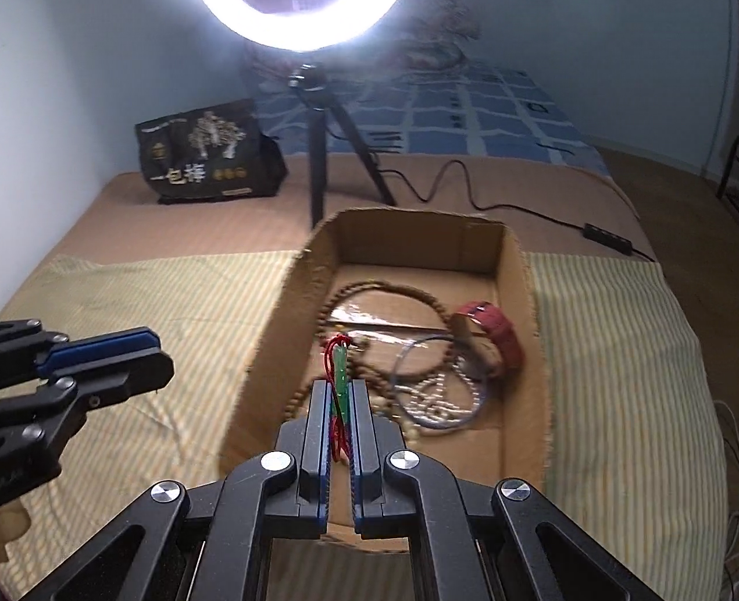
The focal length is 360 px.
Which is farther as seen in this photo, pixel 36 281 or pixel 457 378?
pixel 36 281

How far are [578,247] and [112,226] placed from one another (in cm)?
69.7

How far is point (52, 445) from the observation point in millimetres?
68

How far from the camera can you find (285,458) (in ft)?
0.256

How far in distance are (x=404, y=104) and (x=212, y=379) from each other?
79.2cm

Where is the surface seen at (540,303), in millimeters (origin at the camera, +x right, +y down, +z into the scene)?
(158, 3, 304)

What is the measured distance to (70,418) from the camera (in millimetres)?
82

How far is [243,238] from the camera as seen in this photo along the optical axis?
1.373ft

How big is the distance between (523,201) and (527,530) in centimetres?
44.7

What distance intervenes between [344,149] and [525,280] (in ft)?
1.562

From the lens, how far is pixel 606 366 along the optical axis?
249 mm

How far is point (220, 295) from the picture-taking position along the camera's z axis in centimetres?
34.7

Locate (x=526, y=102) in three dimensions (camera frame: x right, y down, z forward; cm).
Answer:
(44.8, -54.2, 81.6)

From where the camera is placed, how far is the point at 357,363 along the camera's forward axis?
26.1 centimetres

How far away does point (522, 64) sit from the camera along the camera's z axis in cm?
117.7

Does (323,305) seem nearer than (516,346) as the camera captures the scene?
No

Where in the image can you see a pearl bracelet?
(439, 394)

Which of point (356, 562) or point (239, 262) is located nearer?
point (356, 562)
